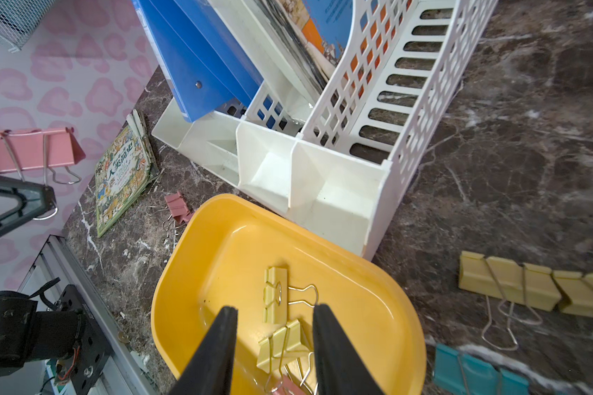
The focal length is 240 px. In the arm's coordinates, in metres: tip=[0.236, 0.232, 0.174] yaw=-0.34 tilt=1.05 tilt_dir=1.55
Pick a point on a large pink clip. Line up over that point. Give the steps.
Large pink clip: at (30, 151)
Spot straight below the gripper: (355, 322)
Offset right in the picture ≈ -0.145 m
Offset up in the picture ≈ 0.088 m
Picture right, in the arm's axes = (cos(yaw), sin(yaw)) = (cos(-0.34), sin(-0.34)) = (0.943, -0.333)
Picture up, in the arm's axes = (-sin(yaw), cos(yaw)) = (0.333, 0.943)
Move = offset right × picture right + offset up × picture up = -0.145 × (0.943, -0.333) + 0.088 × (0.333, 0.943) = (-0.107, 0.131) m
Goal = tip + move = (0.236, 0.232) + (-0.107, 0.131) = (0.129, 0.363) m
Distance to move = √((-0.107)² + 0.131²) = 0.169 m
Already lined up (within 0.02 m)? 0.169 ≥ 0.02, so no
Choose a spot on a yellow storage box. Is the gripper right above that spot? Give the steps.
Yellow storage box: at (228, 246)
Spot straight below the gripper: (355, 322)
Offset right in the picture ≈ -0.148 m
Offset up in the picture ≈ 0.082 m
Picture right, in the arm's axes = (cos(yaw), sin(yaw)) = (cos(-0.34), sin(-0.34)) = (0.943, -0.333)
Picture up, in the arm's axes = (-sin(yaw), cos(yaw)) = (0.333, 0.943)
Move = offset right × picture right + offset up × picture up = -0.148 × (0.943, -0.333) + 0.082 × (0.333, 0.943) = (-0.112, 0.127) m
Goal = tip + move = (0.236, 0.232) + (-0.112, 0.127) = (0.124, 0.359) m
Distance to move = √((-0.112)² + 0.127²) = 0.169 m
Lined up (within 0.02 m)? 0.169 ≥ 0.02, so no
